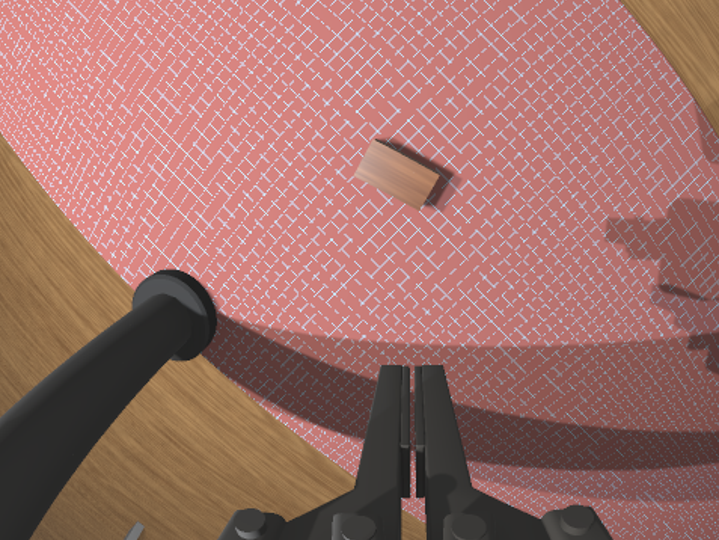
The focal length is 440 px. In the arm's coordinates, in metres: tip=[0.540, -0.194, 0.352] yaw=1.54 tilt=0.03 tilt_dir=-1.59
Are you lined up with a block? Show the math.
Block: at (397, 174)
Where the gripper would land: (420, 207)
Gap right in the image ≈ -0.017 m
Gap up in the image ≈ 0.029 m
Image right, in the arm's axes = (cos(yaw), sin(yaw)) = (cos(1.54), sin(1.54)) = (0.031, 1.000)
Image up, in the arm's axes = (-sin(yaw), cos(yaw)) = (-1.000, 0.031)
Move = gap right × image right + gap up × image up = -0.017 × (0.031, 1.000) + 0.029 × (-1.000, 0.031) = (-0.030, -0.016) m
Goal = tip + move = (0.540, -0.194) + (-0.030, -0.016) = (0.510, -0.210) m
Length of the move = √((-0.030)² + (-0.016)²) = 0.034 m
Lined up (within 0.02 m)? 0.034 ≥ 0.02, so no
